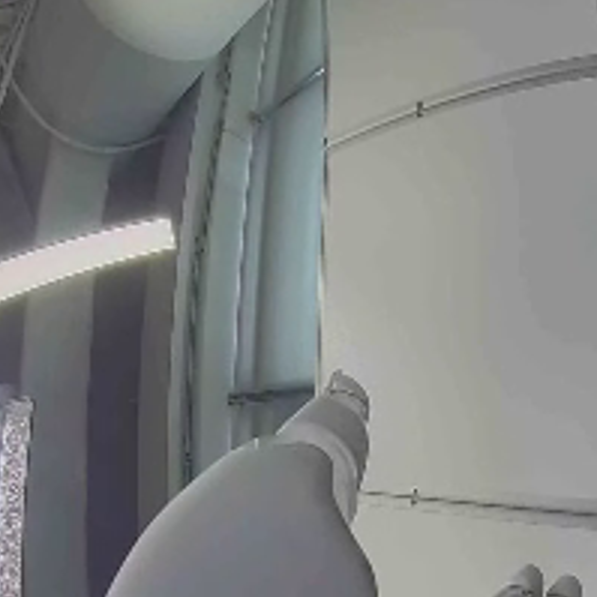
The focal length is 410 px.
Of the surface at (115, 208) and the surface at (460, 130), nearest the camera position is the surface at (460, 130).
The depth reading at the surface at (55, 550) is 177.0 cm.
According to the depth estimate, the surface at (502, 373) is 84.5 cm from the camera.
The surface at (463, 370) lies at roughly 91.6 cm from the camera.
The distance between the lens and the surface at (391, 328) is 107.8 cm.
